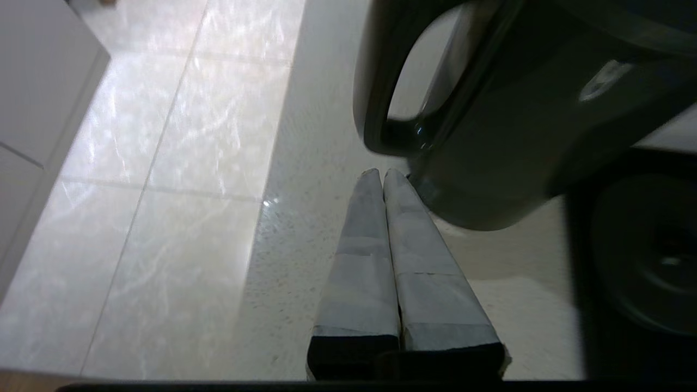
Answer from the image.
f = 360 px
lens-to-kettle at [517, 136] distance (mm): 213
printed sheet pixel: not in the image
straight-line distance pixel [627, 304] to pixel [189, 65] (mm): 1612
